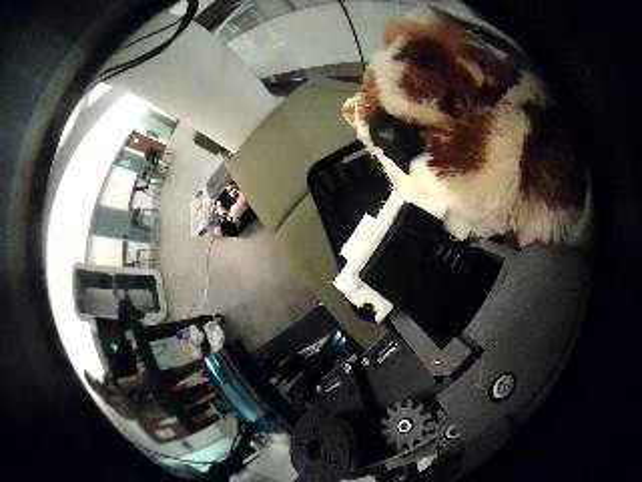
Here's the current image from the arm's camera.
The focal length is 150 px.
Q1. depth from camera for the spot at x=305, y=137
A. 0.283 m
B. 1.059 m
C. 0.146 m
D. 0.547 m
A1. D

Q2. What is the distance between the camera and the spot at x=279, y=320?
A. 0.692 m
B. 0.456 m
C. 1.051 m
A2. C

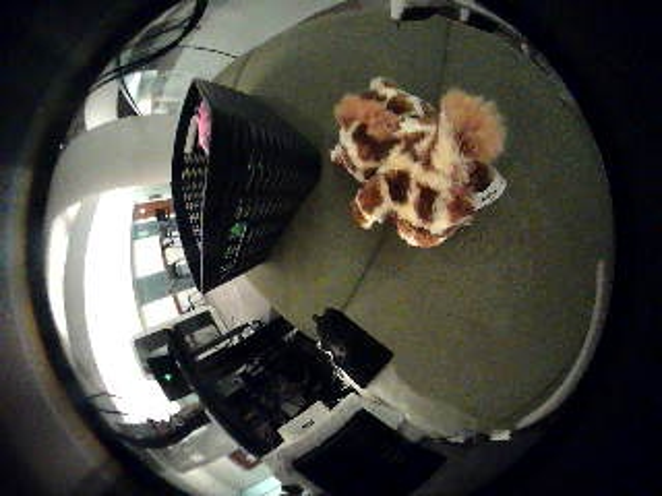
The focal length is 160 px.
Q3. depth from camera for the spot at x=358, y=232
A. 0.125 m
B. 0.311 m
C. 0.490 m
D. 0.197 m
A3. D

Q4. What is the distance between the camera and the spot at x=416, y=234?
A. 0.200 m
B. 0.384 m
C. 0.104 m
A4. C

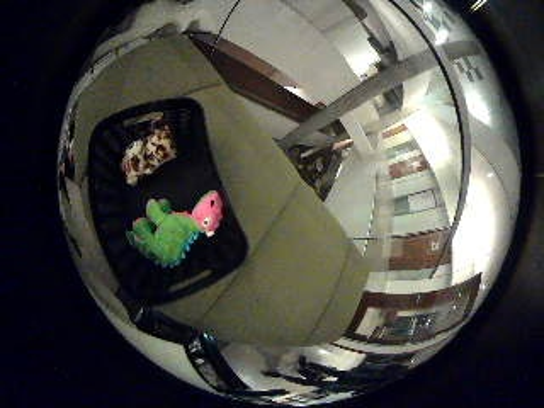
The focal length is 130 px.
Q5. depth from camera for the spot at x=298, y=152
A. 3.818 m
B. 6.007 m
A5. B

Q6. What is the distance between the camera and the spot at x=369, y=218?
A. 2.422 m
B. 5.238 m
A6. A

